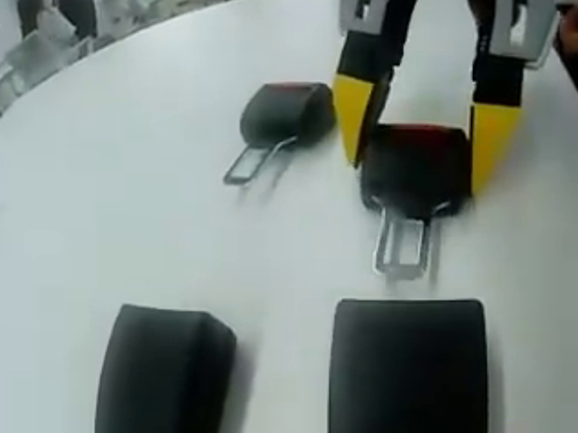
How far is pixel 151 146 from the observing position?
0.287 meters

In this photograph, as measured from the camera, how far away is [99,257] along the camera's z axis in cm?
22.3

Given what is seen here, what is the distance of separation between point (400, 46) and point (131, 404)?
198 millimetres

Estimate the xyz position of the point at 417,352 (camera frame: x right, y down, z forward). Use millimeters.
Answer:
(38, 41, 108)

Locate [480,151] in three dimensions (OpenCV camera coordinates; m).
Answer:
(0.084, -0.032, 0.158)

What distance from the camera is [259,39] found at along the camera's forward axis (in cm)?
38.2

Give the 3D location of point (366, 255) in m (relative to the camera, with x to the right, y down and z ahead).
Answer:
(0.035, 0.018, 0.170)

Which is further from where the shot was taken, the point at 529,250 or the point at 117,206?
the point at 117,206

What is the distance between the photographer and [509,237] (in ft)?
0.511

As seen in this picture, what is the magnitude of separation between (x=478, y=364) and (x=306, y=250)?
0.098 m

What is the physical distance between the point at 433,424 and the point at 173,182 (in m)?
0.208

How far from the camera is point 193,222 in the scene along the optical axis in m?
0.215

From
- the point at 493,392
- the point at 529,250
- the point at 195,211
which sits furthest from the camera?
the point at 195,211

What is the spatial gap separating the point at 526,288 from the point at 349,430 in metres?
0.097

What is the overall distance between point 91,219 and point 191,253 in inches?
4.19

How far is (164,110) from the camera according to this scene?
32.4 cm

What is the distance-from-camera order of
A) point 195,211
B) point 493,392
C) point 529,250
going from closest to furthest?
1. point 493,392
2. point 529,250
3. point 195,211

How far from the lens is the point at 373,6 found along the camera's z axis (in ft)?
0.538

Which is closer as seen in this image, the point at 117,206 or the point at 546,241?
the point at 546,241

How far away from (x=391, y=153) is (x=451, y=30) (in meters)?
0.222

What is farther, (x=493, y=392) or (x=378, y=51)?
(x=378, y=51)

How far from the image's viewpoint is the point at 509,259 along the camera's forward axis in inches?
5.86

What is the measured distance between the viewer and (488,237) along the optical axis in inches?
6.26
